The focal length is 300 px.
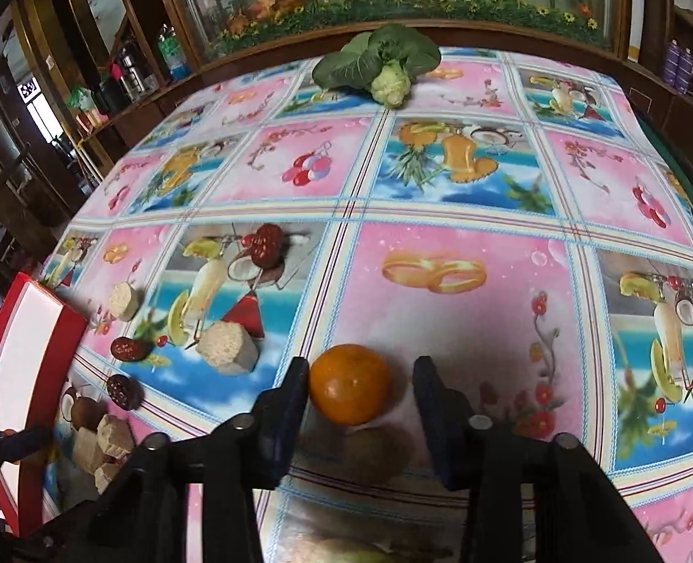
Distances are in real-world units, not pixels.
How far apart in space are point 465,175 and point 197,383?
0.706 feet

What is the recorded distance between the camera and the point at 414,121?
24.7cm

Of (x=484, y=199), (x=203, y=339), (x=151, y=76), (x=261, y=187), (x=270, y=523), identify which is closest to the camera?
(x=270, y=523)

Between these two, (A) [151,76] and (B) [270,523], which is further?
(A) [151,76]

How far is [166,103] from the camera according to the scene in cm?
106.5

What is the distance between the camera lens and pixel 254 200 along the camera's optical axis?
0.220 m

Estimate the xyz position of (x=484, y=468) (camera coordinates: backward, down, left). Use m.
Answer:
(-0.055, 0.043, -0.032)

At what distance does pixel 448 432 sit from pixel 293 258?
0.437ft

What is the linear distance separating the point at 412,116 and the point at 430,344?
224 millimetres

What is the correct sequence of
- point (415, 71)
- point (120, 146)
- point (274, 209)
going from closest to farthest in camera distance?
point (274, 209) → point (415, 71) → point (120, 146)

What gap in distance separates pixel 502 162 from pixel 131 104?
6.043 feet

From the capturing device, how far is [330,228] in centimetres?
18.4

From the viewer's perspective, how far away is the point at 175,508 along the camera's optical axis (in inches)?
1.95

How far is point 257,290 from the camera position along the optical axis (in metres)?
0.170

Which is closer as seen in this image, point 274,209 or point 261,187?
point 274,209

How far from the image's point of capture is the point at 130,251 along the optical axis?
231 millimetres

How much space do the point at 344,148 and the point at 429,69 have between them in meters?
0.160

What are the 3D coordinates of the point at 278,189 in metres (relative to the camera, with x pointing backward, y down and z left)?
(-0.221, -0.071, 0.053)

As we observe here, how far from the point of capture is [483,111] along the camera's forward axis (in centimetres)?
24.5

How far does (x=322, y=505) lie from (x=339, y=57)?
1.281 ft

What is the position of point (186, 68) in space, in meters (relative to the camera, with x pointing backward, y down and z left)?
(-1.002, -1.000, 0.761)

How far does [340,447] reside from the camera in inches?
4.49

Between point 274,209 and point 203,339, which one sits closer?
point 203,339
